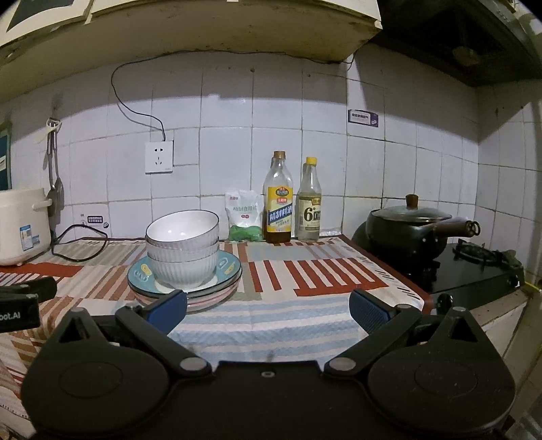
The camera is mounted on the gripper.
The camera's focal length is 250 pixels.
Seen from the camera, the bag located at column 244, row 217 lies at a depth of 718 mm.
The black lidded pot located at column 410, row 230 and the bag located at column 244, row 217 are 454 mm apart.
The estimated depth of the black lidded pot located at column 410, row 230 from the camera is 562 mm.
